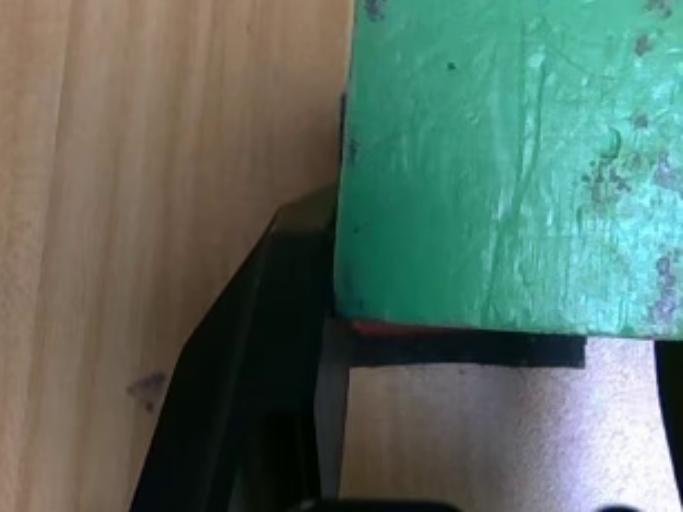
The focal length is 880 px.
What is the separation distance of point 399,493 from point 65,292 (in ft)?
0.244

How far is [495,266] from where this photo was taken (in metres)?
0.088

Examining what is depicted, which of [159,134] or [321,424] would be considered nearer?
[321,424]

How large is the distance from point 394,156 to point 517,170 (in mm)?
13

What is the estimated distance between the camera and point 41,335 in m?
0.177

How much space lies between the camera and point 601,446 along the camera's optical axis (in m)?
0.164

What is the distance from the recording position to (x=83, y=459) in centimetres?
17.2

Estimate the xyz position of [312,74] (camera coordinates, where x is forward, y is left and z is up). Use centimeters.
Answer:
(18.0, 0.6, 3.7)

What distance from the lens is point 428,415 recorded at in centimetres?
16.8

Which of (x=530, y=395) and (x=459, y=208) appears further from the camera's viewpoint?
(x=530, y=395)

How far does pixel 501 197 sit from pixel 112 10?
0.410 feet

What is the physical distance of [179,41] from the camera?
7.21 inches

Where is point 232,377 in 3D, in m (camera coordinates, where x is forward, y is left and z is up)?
(0.083, 0.010, -0.011)

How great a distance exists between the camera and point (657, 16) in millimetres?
86

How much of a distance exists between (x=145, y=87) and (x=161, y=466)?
0.120 metres

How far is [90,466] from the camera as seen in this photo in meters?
0.172

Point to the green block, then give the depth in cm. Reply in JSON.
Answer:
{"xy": [528, 174], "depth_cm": 8.8}

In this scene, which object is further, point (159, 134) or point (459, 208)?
point (159, 134)
